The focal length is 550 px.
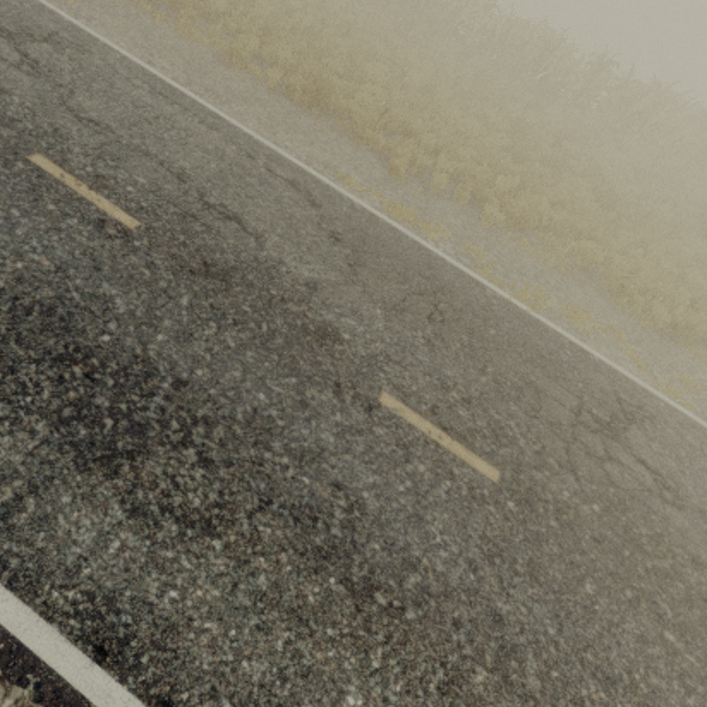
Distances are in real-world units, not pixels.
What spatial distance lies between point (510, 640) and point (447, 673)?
2.43ft

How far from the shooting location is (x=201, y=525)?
457 centimetres

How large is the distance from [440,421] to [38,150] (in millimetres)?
5876

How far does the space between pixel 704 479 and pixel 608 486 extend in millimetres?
1919

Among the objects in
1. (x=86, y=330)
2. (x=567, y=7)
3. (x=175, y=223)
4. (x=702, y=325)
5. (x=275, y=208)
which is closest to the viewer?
(x=86, y=330)

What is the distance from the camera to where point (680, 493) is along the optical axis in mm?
7713

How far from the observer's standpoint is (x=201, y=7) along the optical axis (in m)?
11.8

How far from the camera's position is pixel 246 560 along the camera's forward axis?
15.1 ft

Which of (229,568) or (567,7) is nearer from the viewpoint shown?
(229,568)

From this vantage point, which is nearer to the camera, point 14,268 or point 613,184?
point 14,268

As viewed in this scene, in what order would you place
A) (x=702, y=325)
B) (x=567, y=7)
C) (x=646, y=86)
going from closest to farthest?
1. (x=702, y=325)
2. (x=646, y=86)
3. (x=567, y=7)

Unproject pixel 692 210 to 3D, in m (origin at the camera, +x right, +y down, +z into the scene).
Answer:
(9.07, -4.00, 15.99)

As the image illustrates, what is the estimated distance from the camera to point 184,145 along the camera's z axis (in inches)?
302

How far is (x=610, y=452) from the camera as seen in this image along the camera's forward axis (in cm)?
759

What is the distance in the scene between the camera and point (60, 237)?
18.2 ft

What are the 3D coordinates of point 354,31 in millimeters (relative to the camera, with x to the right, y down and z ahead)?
(18, -8909, 14400)

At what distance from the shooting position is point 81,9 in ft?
30.7

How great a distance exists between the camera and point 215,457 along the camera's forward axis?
4956mm

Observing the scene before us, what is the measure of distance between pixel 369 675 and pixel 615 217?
37.1ft

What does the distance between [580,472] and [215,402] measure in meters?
4.42

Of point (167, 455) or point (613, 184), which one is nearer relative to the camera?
point (167, 455)

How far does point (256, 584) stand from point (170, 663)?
82cm

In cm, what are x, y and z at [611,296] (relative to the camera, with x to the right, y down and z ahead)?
(476, -116, 1104)
